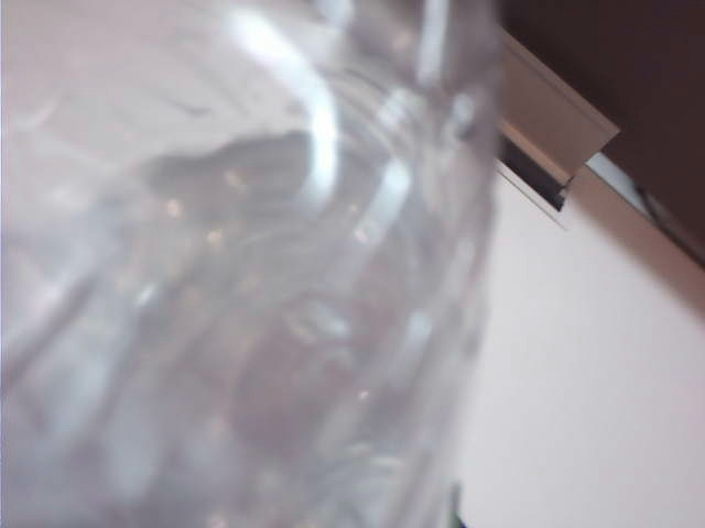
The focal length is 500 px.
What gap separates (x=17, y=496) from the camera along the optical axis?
127 millimetres

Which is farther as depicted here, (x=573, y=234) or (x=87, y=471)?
(x=573, y=234)

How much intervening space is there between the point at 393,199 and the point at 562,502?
0.582 ft

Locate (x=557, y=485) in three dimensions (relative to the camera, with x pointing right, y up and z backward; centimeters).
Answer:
(8.9, -9.9, -22.4)

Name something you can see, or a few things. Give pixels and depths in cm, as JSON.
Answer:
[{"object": "bottle", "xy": [241, 275], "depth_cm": 21.1}]

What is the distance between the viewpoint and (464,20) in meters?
0.446

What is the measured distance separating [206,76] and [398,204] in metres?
0.130

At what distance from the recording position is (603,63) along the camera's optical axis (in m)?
0.441

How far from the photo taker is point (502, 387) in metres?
0.245

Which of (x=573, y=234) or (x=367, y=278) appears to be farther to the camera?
(x=573, y=234)

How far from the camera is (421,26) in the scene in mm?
435

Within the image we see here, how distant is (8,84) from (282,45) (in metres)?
0.179

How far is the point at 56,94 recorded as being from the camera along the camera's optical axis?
0.220 meters

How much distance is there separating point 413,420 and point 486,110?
329 millimetres

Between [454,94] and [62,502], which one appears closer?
[62,502]

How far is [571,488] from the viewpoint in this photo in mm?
227

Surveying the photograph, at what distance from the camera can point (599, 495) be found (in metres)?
0.233

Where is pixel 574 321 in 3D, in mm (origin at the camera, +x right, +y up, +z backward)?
(136, -37, -317)
